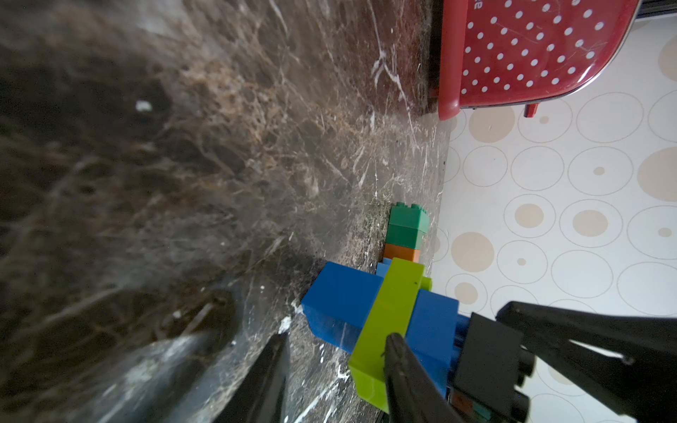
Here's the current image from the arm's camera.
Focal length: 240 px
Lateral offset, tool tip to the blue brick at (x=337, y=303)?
Right: 0.001 metres
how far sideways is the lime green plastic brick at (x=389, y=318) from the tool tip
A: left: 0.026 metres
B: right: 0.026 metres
B
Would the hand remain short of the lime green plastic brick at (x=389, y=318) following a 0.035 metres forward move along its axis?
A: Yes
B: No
B
